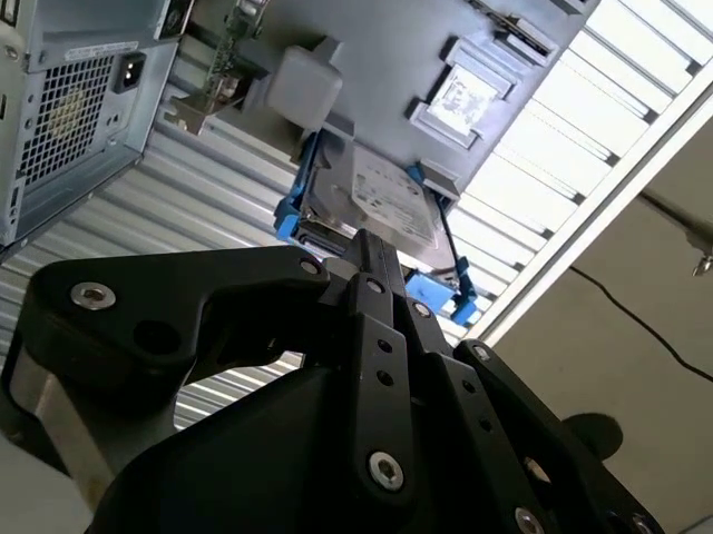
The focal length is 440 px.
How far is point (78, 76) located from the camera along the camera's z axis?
0.231 m

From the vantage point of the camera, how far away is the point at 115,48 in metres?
0.222

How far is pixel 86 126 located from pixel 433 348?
266 millimetres

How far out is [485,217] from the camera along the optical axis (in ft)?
1.269

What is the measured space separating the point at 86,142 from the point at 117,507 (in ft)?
0.956

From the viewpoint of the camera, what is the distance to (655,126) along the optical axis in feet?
1.131

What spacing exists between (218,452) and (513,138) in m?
0.347

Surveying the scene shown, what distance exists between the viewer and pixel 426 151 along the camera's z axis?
13.65 inches

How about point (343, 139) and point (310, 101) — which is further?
point (343, 139)

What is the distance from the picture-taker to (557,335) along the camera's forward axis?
1.507 metres

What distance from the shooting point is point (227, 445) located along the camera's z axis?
0.062 m

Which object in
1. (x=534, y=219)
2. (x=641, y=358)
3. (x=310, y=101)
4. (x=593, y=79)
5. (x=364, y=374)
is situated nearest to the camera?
(x=364, y=374)

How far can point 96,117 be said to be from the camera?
277 millimetres

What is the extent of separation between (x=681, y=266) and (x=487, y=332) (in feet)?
4.110

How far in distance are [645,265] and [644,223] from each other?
0.153 meters

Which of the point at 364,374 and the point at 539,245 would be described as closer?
the point at 364,374

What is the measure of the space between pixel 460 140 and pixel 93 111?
0.251 meters

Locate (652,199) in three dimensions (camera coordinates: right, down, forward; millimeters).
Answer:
(407, -92, 599)

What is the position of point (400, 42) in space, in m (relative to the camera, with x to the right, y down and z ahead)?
(0.031, -0.157, 0.307)

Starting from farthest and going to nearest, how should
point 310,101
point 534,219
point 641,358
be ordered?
point 641,358, point 534,219, point 310,101

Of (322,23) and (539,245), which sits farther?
(539,245)

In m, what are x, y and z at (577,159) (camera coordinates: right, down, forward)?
(0.182, -0.088, 0.359)

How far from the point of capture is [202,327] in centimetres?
8.7
